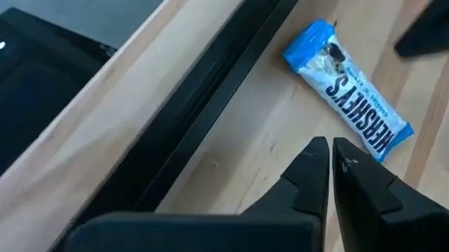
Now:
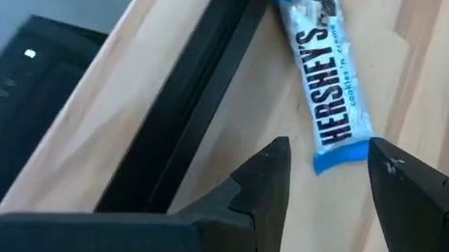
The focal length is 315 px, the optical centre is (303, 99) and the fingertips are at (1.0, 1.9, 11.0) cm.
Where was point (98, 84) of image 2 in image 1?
[88, 106]
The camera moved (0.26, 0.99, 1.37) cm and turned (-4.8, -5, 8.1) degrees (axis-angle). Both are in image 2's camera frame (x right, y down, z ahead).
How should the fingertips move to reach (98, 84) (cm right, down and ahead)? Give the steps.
Same point in image 1: (88, 106)
Lens distortion: small
With the camera's turn undone = (88, 106) rotated by (4.8, 5, -8.1) degrees = (128, 107)
Disparity in x = 128 − 98 = 30 px
Pixels from centre = 128 − 303 = -175 px
Depth = (focal length × move right − pixels from centre × move ahead) ÷ disparity = (315 × 0.26 − (-175) × 1.37) ÷ 30 = (81.9 − (-239.75)) ÷ 30 = 321.65 ÷ 30 = 10.7 cm
Right of the camera = (x − centre x) × depth ÷ focal length = (98 − 303) × 10.7 ÷ 315 = -7.0 cm
Down from the camera = (y − centre y) × depth ÷ focal length = (84 − 99) × 10.7 ÷ 315 = -0.5 cm
From the fingertips = (right, down, depth) − fingertips = (-7.0, -0.5, 10.7) − (1.0, 1.9, 11.0) = (-8.0, -2.4, -0.3) cm
Is that point where the fingertips would close? no
